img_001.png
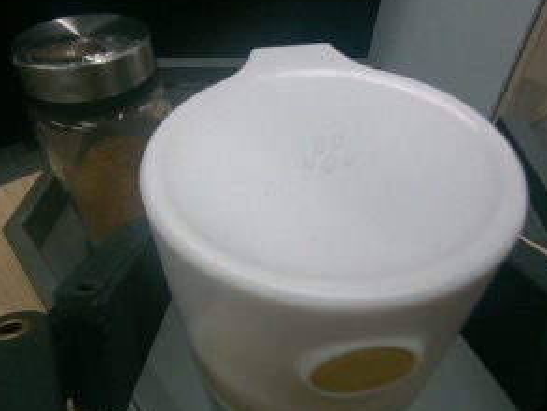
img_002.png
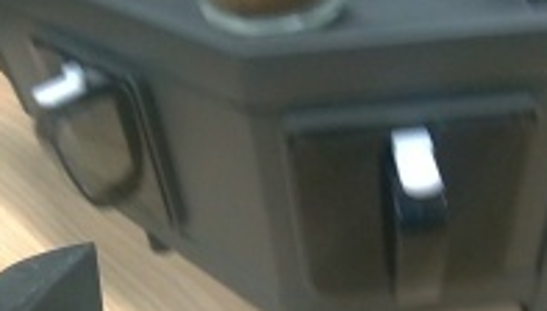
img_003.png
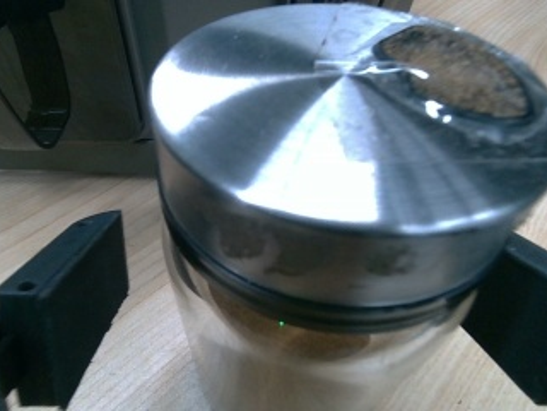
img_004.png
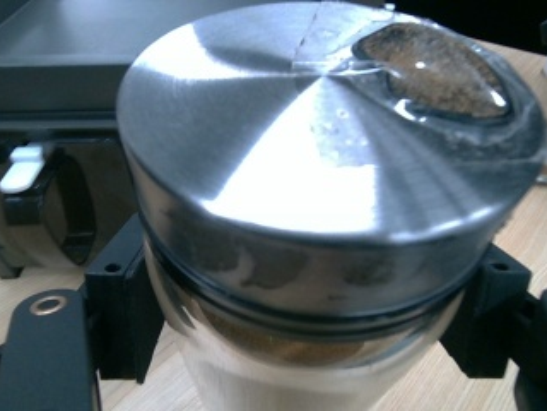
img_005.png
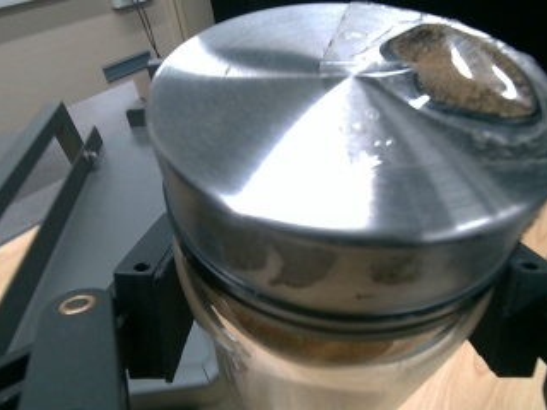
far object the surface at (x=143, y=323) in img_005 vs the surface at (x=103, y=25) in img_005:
The surface at (x=103, y=25) in img_005
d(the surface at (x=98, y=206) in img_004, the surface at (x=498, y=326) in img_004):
6.1 in
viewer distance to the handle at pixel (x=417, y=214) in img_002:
5.9 in
